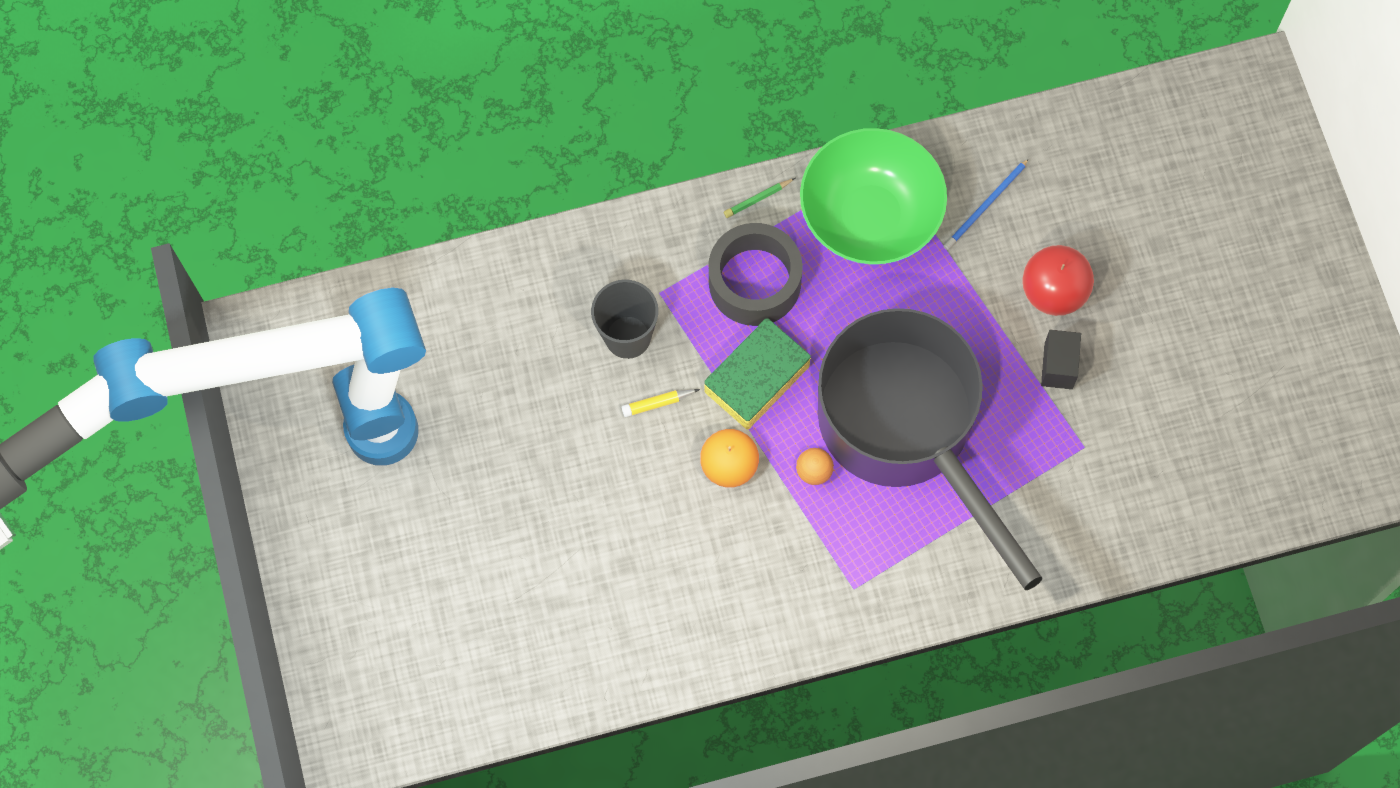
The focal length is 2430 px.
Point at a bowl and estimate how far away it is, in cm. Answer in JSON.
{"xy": [873, 196], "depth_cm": 267.9}
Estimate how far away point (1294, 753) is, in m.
3.04
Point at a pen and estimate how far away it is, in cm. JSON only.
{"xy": [985, 205], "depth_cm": 267.0}
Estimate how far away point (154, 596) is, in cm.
348.5
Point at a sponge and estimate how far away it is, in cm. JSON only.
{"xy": [757, 373], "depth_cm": 258.4}
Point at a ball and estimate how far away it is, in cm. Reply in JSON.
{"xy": [814, 466], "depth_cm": 254.7}
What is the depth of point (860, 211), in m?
2.67
